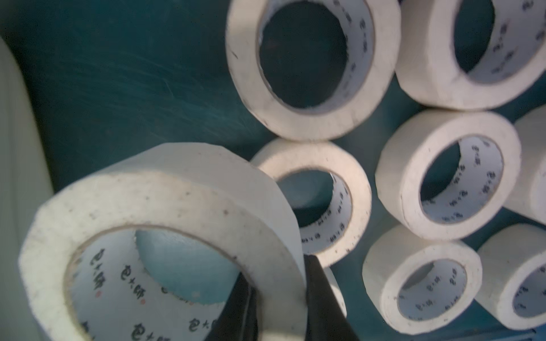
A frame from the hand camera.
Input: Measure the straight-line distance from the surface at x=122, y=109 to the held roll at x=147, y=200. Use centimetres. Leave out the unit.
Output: 13.9
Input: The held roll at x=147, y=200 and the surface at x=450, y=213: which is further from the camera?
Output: surface at x=450, y=213
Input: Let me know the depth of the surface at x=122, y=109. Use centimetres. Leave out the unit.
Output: 15.5
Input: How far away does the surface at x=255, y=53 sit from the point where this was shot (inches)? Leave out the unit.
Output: 5.0
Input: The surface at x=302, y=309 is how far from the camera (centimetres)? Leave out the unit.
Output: 6.2
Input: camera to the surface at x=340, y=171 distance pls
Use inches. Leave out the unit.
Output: 6.1
